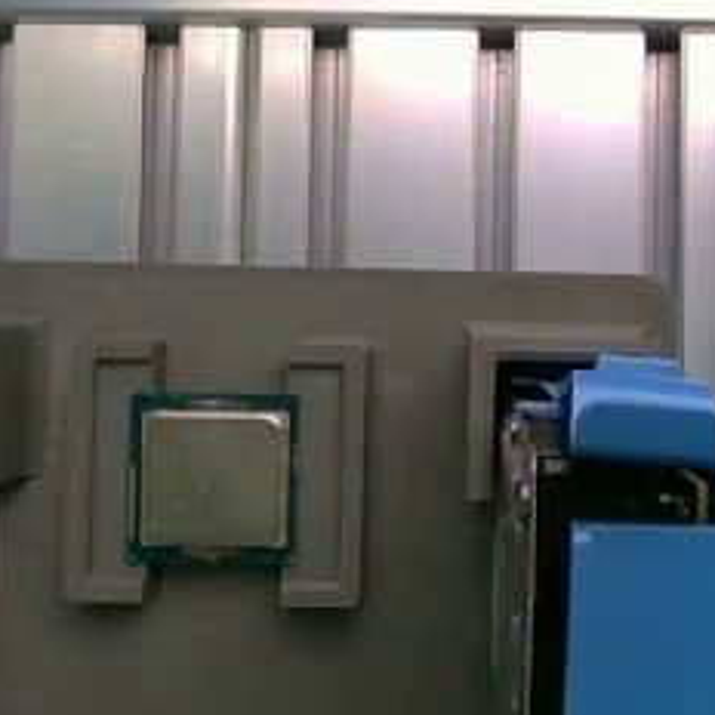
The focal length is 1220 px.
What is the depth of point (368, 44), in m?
0.29
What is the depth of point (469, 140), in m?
0.29
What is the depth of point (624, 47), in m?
0.29
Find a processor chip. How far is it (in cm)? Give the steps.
Position in the image: (211, 454)
Opposite edges: (212, 396), (212, 562)
Apparent size = 562 - 396 = 166 px
Actual size ≈ 3.6 cm
Depth = focal length * actual size / apparent size = 1220 * 3.6 / 166 = 26.5 cm
